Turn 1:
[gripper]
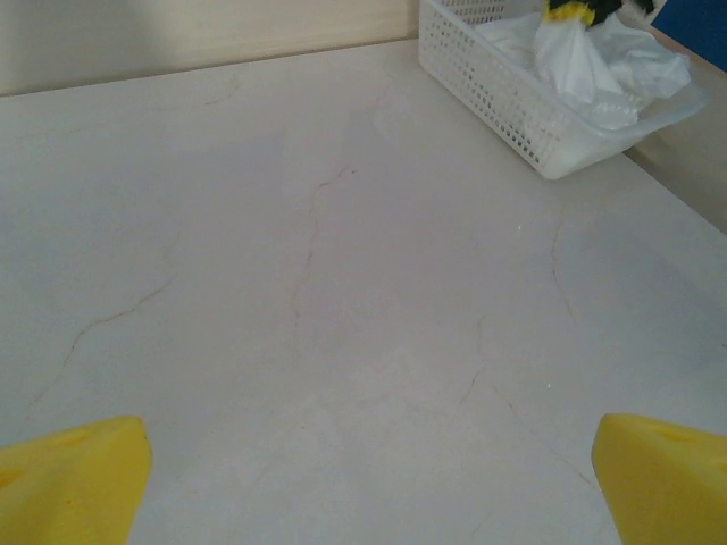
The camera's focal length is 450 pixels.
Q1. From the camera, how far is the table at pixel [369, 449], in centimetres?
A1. 31.7 cm from the camera.

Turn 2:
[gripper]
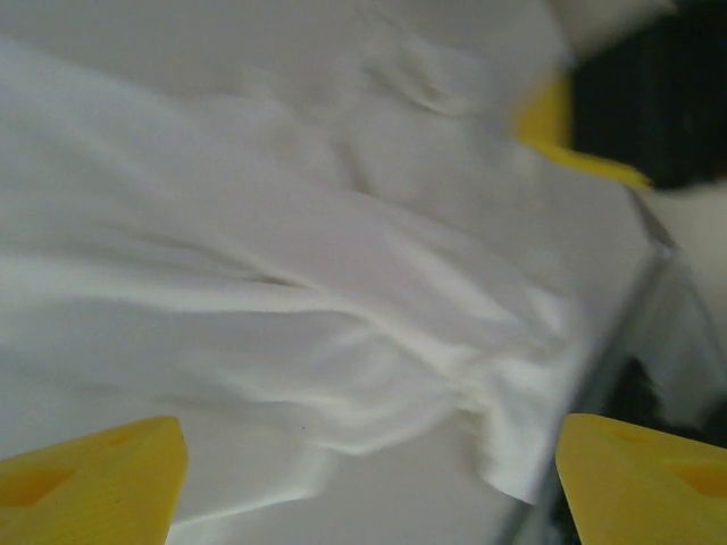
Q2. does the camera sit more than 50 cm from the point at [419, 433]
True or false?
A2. false

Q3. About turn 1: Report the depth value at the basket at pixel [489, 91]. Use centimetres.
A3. 54.9 cm from the camera.

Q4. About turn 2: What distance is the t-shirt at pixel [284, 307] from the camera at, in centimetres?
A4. I'd estimate 20.8 cm.

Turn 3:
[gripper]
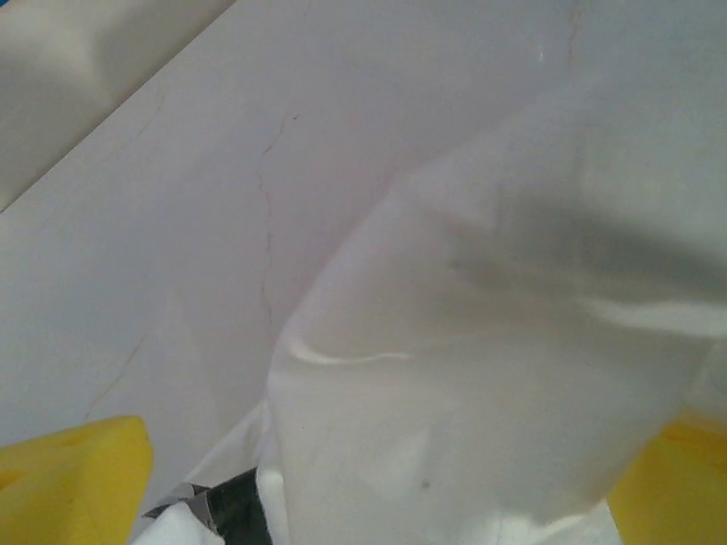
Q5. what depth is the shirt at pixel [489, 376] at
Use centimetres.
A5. Approximately 24.2 cm.

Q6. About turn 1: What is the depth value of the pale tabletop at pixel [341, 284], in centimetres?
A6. I'd say 39.6 cm.

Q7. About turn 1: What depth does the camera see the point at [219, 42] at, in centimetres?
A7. Looks like 52.9 cm.

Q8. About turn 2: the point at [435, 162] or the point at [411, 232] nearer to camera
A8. It's the point at [411, 232].

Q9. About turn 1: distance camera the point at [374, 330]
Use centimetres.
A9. 37.5 cm from the camera.

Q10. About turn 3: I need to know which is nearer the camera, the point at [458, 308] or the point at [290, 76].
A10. It looks like the point at [458, 308] is nearer.

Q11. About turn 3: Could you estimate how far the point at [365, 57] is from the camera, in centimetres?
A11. Estimated at 42.0 cm.

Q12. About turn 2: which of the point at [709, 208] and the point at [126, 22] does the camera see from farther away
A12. The point at [709, 208] is the farther one.

